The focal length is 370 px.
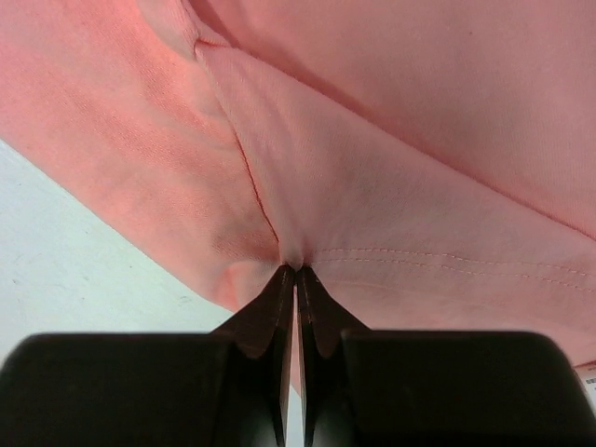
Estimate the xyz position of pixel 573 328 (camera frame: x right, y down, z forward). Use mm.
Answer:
(124, 47, 162)

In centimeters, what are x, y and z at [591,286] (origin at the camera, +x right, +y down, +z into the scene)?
(11.9, 2.6, 14.5)

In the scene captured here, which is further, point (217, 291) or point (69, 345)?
point (217, 291)

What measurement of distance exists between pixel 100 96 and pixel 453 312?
164mm

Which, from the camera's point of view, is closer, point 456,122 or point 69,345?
point 69,345

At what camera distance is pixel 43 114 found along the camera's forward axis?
0.12m

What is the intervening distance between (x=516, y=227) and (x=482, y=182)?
0.02 m

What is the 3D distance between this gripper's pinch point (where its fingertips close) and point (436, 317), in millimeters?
73

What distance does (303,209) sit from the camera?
12.9 centimetres

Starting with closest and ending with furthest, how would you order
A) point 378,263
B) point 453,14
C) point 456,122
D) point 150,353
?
1. point 150,353
2. point 453,14
3. point 456,122
4. point 378,263

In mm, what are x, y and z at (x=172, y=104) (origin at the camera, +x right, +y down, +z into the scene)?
(-38, -36, 113)

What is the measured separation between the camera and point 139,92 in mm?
111

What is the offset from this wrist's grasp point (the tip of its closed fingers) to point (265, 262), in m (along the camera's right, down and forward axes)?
(-0.012, -0.004, 0.000)

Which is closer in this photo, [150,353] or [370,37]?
[150,353]

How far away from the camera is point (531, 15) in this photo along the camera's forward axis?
0.299 feet

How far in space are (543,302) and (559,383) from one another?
0.484 ft

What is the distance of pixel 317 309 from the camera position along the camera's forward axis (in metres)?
0.10

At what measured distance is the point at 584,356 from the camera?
0.580 feet

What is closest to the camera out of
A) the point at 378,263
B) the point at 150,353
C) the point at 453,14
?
the point at 150,353

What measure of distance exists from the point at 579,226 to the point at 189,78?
14.7cm

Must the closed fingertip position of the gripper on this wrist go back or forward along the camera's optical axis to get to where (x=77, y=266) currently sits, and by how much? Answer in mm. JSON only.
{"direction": "forward", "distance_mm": 19}

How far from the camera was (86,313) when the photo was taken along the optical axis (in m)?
0.19

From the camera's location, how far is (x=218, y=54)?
0.322 ft

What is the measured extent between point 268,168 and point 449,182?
62mm

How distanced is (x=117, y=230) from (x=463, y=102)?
129 mm

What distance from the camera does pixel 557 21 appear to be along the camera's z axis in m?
0.09

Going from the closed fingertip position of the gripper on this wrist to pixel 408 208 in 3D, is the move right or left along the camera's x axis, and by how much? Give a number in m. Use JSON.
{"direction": "right", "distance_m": 0.040}
